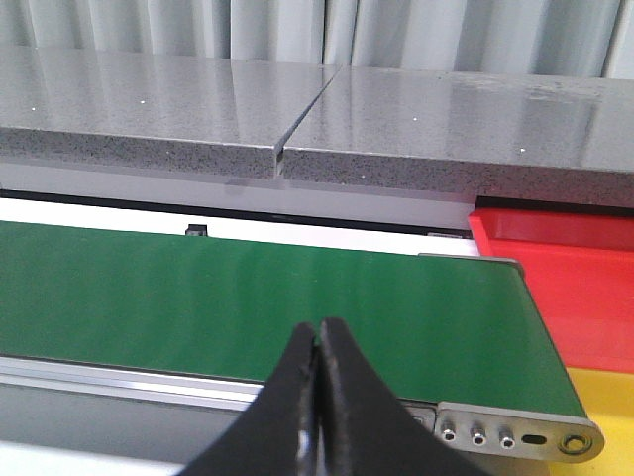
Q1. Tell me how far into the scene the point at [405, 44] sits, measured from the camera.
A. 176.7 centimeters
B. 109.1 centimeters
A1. B

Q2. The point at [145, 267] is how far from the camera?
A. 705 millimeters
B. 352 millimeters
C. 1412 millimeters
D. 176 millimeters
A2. B

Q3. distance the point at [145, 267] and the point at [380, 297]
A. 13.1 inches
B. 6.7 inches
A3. B

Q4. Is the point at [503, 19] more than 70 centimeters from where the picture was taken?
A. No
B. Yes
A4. B

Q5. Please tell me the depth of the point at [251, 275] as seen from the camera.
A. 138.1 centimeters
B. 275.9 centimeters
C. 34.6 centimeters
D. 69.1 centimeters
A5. C

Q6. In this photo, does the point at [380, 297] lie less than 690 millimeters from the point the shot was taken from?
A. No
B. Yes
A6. B

